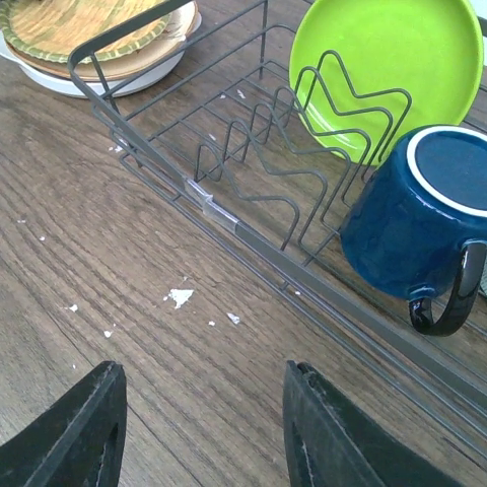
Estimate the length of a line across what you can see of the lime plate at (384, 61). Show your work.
Physical size: about 14.4 cm
Opposite edges: (289, 84), (479, 84)
Size in pixels = 479 - 289 = 190 px
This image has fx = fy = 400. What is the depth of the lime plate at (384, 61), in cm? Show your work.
Distance from the camera = focal length * physical size / size in pixels = 400 * 14.4 / 190 = 30.3 cm
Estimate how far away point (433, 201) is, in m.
0.21
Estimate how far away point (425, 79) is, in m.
0.30
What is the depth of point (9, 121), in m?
0.39
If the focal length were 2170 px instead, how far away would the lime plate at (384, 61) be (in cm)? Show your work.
Distance from the camera = focal length * physical size / size in pixels = 2170 * 14.4 / 190 = 164.5 cm
